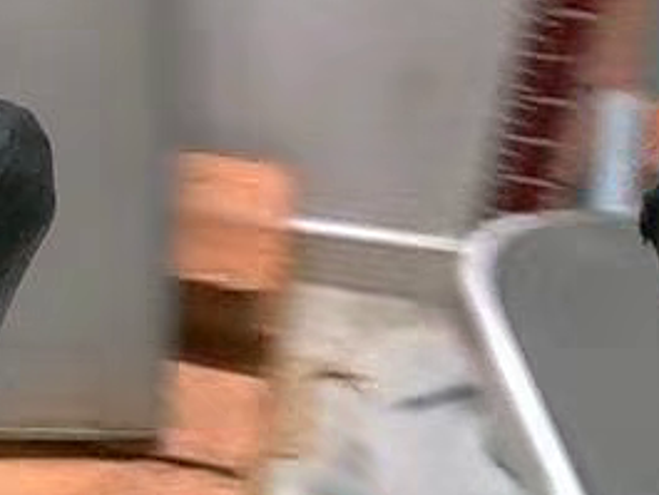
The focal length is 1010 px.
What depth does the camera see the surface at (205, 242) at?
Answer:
93.9 cm
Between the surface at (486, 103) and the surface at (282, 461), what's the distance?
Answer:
41.7 cm
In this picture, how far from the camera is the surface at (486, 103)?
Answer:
104.5 cm
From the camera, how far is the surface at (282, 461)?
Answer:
102.8 cm
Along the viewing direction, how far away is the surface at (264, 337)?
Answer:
96.1 cm
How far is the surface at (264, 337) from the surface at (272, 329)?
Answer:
1.9 cm
